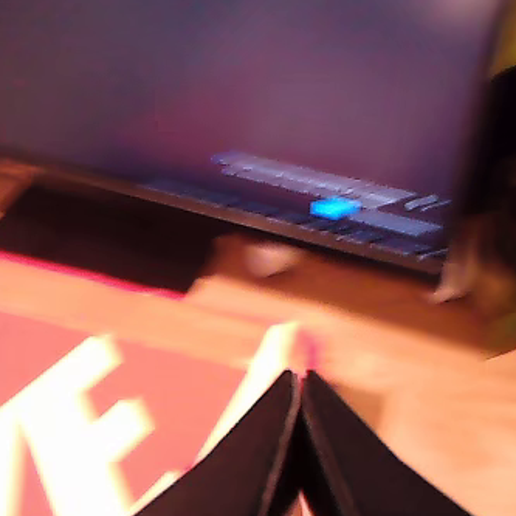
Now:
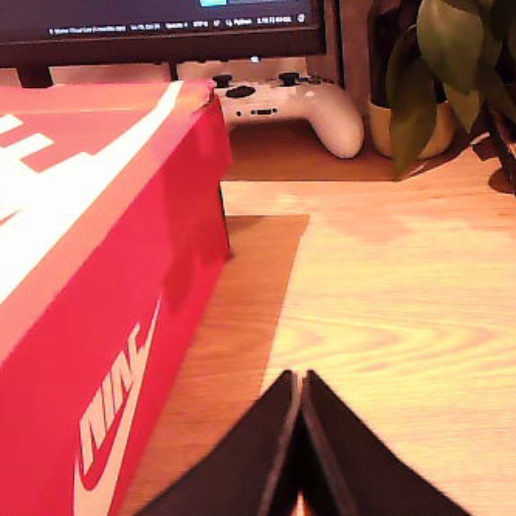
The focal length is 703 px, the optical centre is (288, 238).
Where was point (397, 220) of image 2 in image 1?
[482, 436]
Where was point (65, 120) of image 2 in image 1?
[150, 375]
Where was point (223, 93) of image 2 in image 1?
hidden
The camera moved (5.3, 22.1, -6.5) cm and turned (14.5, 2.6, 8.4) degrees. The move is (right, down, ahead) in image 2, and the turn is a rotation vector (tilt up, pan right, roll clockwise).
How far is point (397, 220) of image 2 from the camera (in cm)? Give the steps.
Same point in image 1: (482, 436)
Lens distortion: small
Corrected for the turn = (482, 436) rotated by (-14.5, -2.6, -8.4) degrees = (510, 610)
Shift in y = 610 − 220 = 390 px
Pixels from centre = 610 − 238 = 372 px
Depth = (focal length × move down − pixels from centre × move ahead) / shift = (703 × 22.1 − 372 × (-6.5)) / 390 = (15536.3 − (-2418)) / 390 = 17954.3 / 390 = 46.0 cm
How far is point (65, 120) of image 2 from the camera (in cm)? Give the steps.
Same point in image 1: (150, 375)
Lens distortion: small
Corrected for the turn = (150, 375) rotated by (-14.5, -2.6, -8.4) degrees = (140, 600)
Shift in y = 600 − 120 = 480 px
Pixels from centre = 600 − 238 = 362 px
Depth = (focal length × move down − pixels from centre × move ahead) / shift = (703 × 22.1 − 362 × (-6.5)) / 480 = (15536.3 − (-2353)) / 480 = 17889.3 / 480 = 37.3 cm
